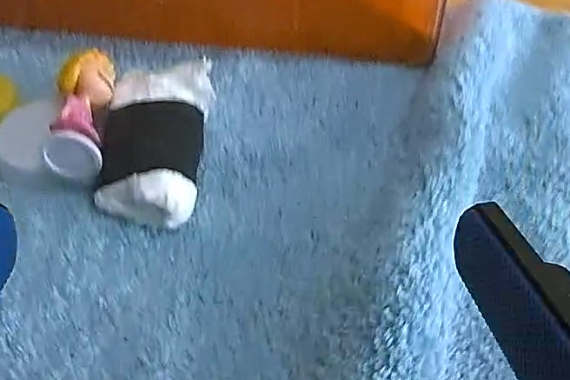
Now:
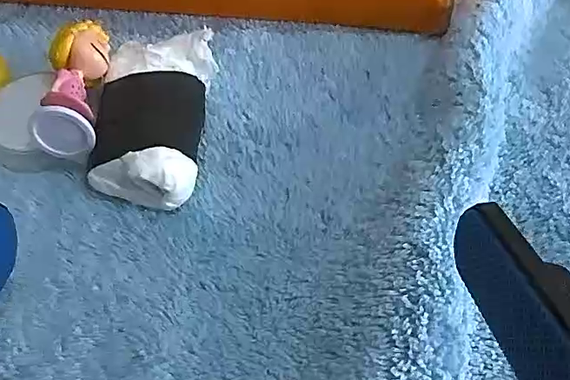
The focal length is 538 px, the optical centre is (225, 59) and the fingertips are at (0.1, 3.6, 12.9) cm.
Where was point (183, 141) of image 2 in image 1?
[183, 164]
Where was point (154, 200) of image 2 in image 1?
[156, 219]
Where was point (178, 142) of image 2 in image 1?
[179, 165]
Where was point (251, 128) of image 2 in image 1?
[246, 153]
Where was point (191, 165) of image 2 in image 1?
[191, 187]
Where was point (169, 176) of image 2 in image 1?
[170, 197]
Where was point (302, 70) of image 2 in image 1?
[295, 99]
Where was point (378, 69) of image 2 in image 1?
[366, 99]
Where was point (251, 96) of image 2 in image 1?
[246, 122]
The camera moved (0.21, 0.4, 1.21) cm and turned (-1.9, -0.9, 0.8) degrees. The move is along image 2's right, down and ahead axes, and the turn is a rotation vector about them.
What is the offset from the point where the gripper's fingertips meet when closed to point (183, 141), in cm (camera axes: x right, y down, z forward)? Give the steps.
In image 1: (183, 164)
Lens distortion: small
With the camera's turn undone = (183, 164) rotated by (1.9, 0.9, -0.8) degrees = (193, 146)
Parallax in x = 193 - 183 = 10 px
Pixels from centre = 193 - 225 = -32 px
Depth = (focal length * move right - pixels from centre * move ahead) / parallax = (538 * 0.21 - (-32) * 1.21) / 10 = (112.98 - (-38.72)) / 10 = 151.7 / 10 = 15.2 cm
Right of the camera = (x - centre x) * depth / focal length = (183 - 225) * 15.2 / 538 = -1.2 cm
Down from the camera = (y - centre y) * depth / focal length = (141 - 59) * 15.2 / 538 = 2.3 cm
Offset = (right, down, depth) - fingertips = (-1.2, 2.3, 15.2) - (0.1, 3.6, 12.9) = (-1.3, -1.3, 2.3) cm
Between the fingers? no
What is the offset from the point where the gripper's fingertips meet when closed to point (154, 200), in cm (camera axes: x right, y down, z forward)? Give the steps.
In image 1: (156, 219)
Lens distortion: small
With the camera's turn undone = (156, 219) rotated by (1.9, 0.9, -0.8) degrees = (167, 200)
Parallax in x = 167 - 154 = 13 px
Pixels from centre = 167 - 225 = -58 px
Depth = (focal length * move right - pixels from centre * move ahead) / parallax = (538 * 0.21 - (-58) * 1.21) / 13 = (112.98 - (-70.18)) / 13 = 183.16 / 13 = 14.1 cm
Right of the camera = (x - centre x) * depth / focal length = (154 - 225) * 14.1 / 538 = -1.9 cm
Down from the camera = (y - centre y) * depth / focal length = (200 - 59) * 14.1 / 538 = 3.7 cm
Offset = (right, down, depth) - fingertips = (-1.9, 3.7, 14.1) - (0.1, 3.6, 12.9) = (-2.0, 0.1, 1.2) cm
Between the fingers? maybe
